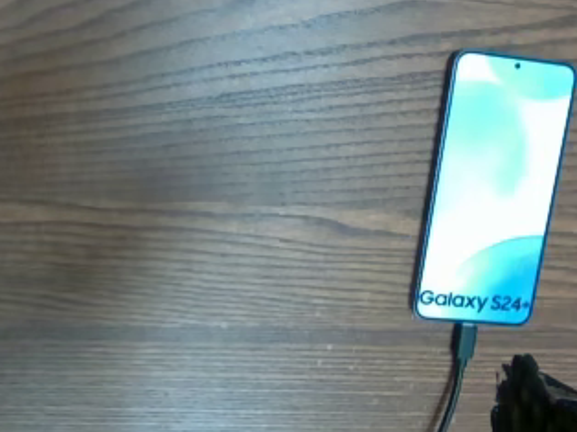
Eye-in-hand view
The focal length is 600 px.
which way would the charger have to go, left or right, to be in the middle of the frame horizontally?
Left.

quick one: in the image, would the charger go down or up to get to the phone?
Up.

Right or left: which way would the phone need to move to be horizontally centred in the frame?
Left.

